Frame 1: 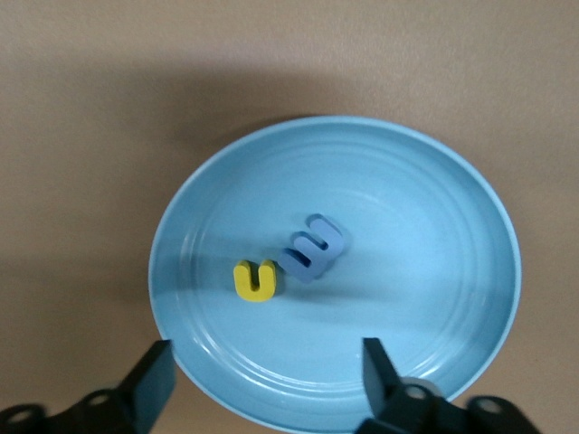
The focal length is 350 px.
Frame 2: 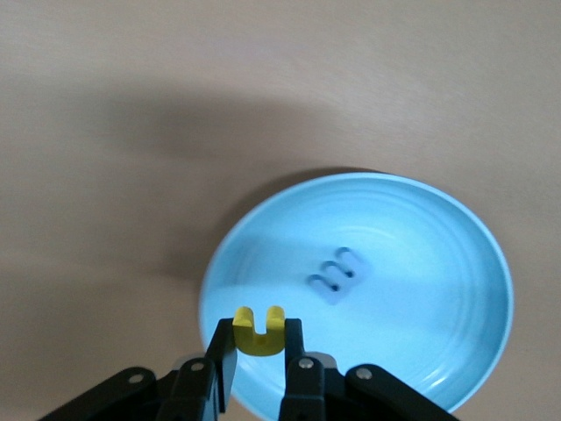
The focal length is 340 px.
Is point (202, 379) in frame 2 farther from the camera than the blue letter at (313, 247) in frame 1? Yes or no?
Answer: No
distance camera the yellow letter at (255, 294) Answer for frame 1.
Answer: 201 millimetres
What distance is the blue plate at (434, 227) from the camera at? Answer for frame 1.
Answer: 188 millimetres
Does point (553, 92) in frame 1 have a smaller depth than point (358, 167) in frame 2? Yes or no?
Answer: Yes
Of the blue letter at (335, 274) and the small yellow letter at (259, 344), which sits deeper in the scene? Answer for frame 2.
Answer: The blue letter
